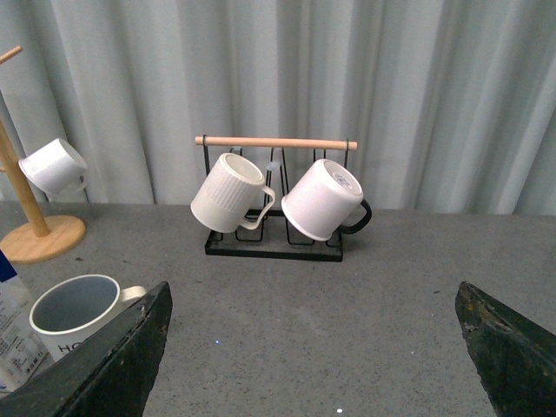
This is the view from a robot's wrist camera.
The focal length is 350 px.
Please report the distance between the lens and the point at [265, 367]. 392 mm
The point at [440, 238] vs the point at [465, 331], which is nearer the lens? the point at [465, 331]
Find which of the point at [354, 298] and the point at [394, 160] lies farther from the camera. the point at [394, 160]
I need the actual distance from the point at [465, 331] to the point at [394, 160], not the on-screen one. 611 mm
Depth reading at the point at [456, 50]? 583 mm
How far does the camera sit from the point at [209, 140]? 547 mm
